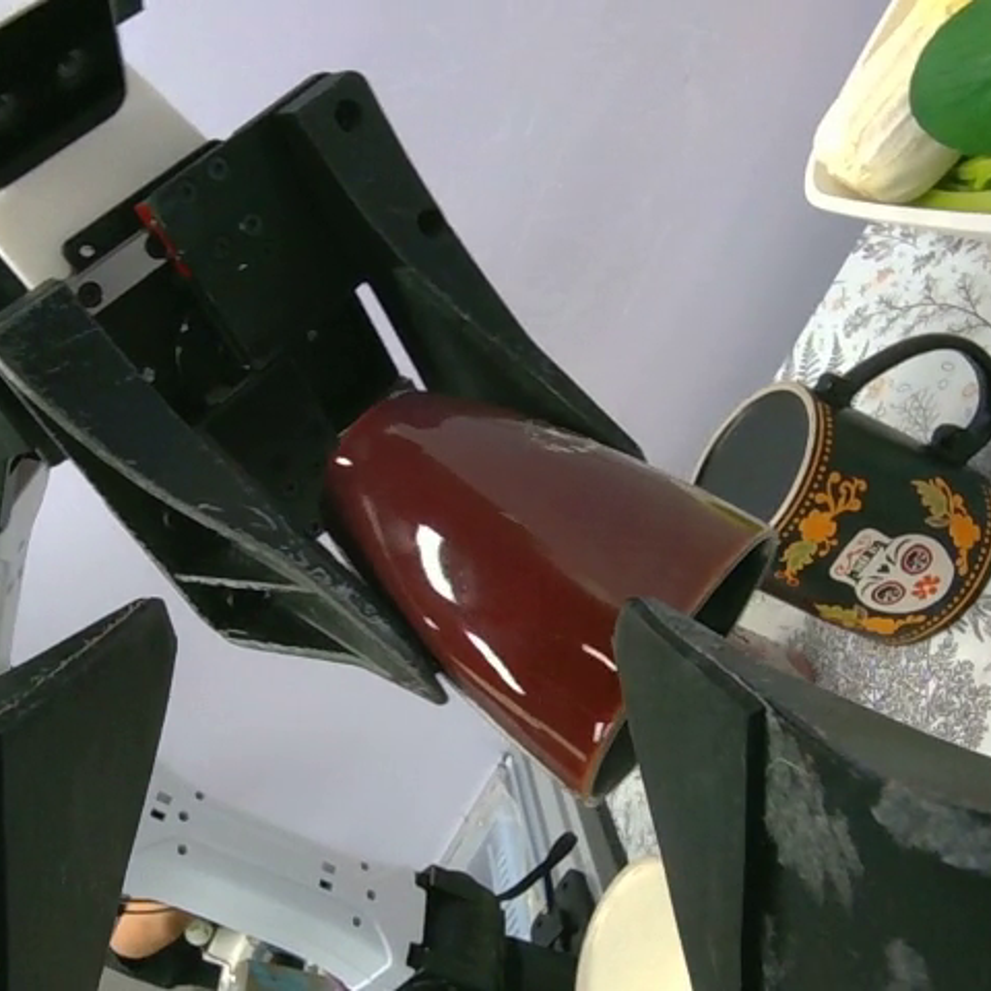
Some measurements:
Input: To set a sponge in the opposite half of the image from the dark mug at x=874, y=500, should the robot put it in the left or right half?
Output: Left.
Input: Excluding the object nearer the right edge of the view, which one remains, the brown mug at x=502, y=521 or the dark mug at x=874, y=500?
Output: The brown mug.
